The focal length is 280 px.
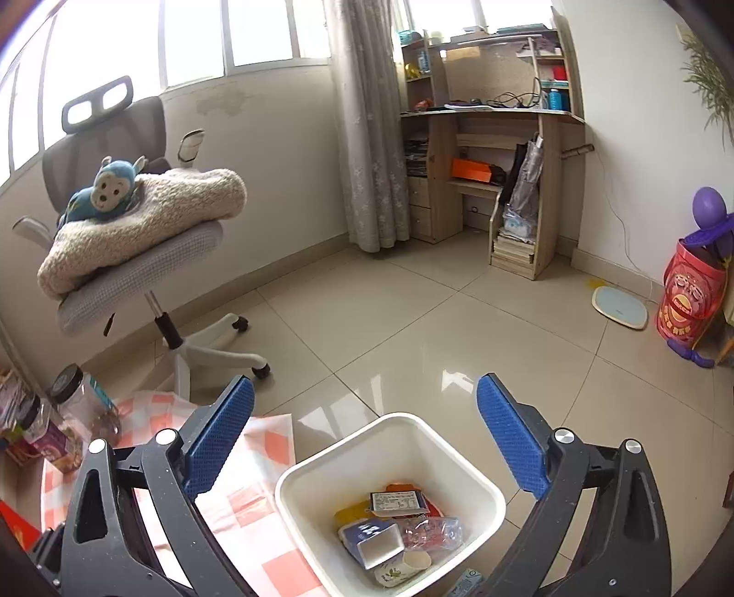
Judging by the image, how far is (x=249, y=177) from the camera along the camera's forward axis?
116.3cm

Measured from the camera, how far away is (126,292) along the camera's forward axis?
1.335 ft

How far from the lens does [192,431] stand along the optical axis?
2.81 inches

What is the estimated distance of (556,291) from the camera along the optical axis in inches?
38.95

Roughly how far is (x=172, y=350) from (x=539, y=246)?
142.0cm

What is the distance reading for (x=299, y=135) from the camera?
1.215 meters

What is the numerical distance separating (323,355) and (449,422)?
457 mm

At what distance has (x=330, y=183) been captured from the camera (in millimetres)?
1427

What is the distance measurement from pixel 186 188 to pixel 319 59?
1203 millimetres

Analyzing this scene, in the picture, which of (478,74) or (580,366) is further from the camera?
(478,74)

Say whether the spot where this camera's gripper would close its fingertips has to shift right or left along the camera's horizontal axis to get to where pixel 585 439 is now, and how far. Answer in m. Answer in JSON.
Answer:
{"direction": "right", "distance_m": 0.535}

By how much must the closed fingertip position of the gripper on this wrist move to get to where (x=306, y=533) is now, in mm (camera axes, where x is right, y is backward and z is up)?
(-78, -130, -256)

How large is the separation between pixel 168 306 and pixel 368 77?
4.664 ft

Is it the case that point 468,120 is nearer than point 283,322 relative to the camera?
No

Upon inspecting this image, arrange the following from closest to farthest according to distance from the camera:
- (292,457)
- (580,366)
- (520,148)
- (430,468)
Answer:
(430,468), (292,457), (580,366), (520,148)

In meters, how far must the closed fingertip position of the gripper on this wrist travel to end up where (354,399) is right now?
0.655

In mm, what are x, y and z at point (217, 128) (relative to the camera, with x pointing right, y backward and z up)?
(-671, -968, 772)

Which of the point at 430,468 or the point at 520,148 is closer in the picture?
the point at 430,468

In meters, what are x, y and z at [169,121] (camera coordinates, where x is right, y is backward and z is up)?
(-0.856, -0.812, 0.774)

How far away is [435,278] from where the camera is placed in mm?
1213

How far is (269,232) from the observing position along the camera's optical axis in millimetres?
1332

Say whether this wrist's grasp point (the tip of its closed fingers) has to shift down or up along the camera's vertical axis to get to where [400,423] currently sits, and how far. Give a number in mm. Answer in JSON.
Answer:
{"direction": "down", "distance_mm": 137}

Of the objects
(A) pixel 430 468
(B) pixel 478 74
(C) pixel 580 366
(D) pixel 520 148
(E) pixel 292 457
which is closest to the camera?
(A) pixel 430 468

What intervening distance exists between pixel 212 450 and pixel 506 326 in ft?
3.183

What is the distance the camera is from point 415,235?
1.564 m

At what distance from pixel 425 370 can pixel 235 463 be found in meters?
0.586

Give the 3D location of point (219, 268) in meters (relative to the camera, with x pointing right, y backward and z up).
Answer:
(-0.713, -1.236, 0.155)
